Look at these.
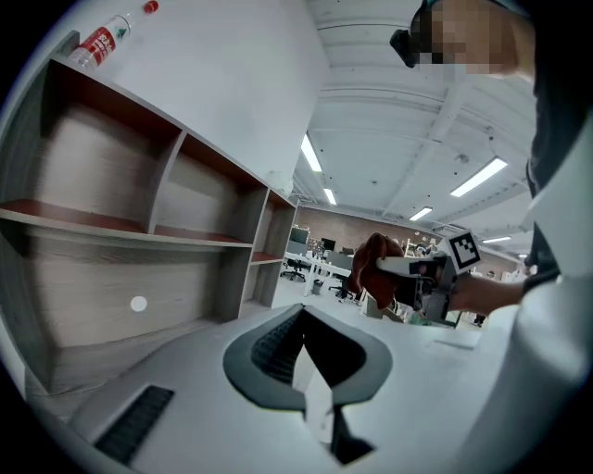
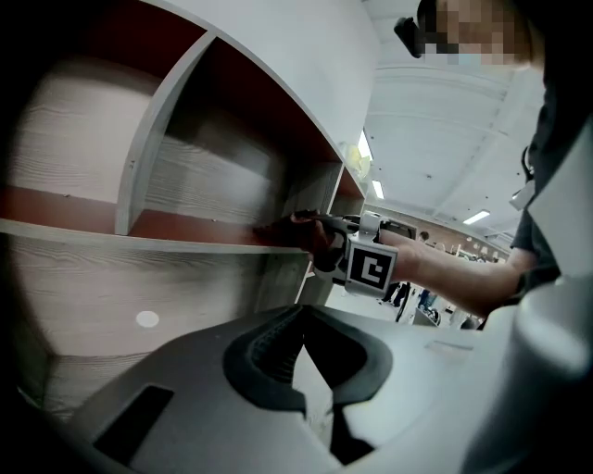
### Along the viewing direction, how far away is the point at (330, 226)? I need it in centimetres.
23.7 cm.

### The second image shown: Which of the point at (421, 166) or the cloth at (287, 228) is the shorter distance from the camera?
The cloth at (287, 228).

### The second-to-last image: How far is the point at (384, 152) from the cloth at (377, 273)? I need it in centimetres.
264.8 cm.

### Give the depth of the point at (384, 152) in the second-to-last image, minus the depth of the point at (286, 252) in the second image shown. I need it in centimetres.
170.4 cm.

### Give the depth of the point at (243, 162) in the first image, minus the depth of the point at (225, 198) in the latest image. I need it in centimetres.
23.2 cm.

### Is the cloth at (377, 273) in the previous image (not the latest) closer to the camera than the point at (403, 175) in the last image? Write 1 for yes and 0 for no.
1

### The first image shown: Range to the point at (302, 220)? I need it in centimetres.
526.3 cm.

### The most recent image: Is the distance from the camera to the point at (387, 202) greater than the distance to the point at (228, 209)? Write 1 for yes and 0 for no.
1

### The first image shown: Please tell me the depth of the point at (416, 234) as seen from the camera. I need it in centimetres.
413.3 cm.

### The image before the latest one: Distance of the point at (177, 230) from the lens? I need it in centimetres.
29.4 cm.

